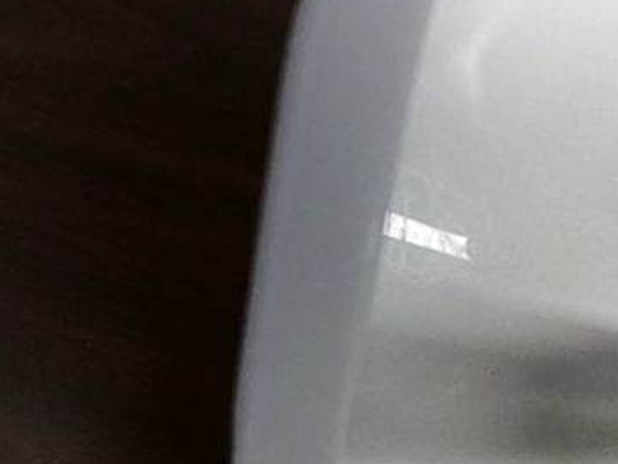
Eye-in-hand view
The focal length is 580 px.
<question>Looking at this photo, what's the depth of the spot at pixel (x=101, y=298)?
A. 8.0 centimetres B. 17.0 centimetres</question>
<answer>B.</answer>
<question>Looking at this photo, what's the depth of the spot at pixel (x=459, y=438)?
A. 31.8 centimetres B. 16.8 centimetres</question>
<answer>B.</answer>
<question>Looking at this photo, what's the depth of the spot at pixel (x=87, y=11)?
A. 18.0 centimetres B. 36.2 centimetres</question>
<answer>A.</answer>
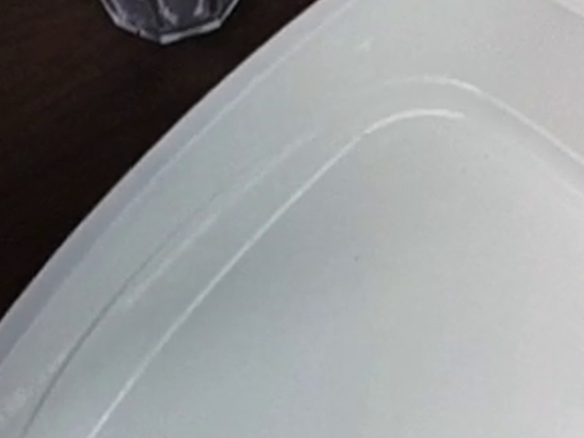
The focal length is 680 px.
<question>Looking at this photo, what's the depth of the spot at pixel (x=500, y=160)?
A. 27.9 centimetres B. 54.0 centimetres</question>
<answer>A.</answer>
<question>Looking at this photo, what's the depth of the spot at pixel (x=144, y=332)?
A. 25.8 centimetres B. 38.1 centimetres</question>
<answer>A.</answer>
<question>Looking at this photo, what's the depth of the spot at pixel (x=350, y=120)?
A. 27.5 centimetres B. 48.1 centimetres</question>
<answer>A.</answer>
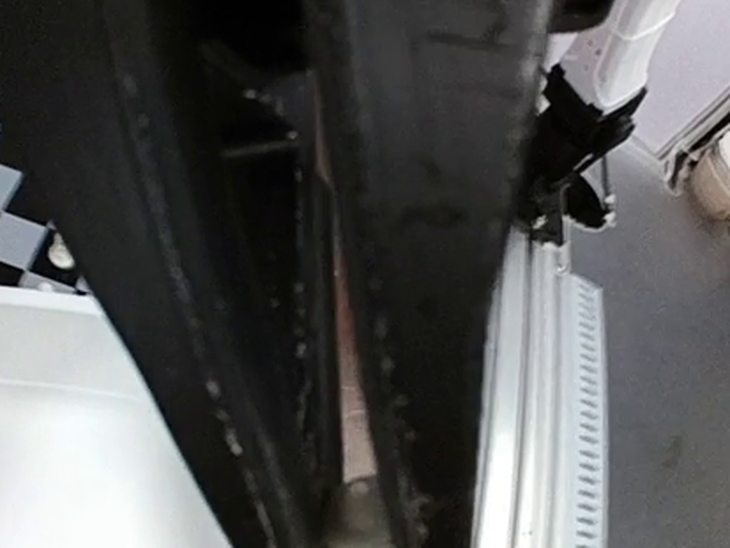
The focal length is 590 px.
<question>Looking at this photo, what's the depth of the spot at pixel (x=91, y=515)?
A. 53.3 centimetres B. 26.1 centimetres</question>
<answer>B.</answer>
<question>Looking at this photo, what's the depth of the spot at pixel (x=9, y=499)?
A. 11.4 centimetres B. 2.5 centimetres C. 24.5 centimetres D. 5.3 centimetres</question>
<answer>C.</answer>
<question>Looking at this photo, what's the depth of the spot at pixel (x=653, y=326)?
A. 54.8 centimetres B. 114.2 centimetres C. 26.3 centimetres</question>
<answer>A.</answer>
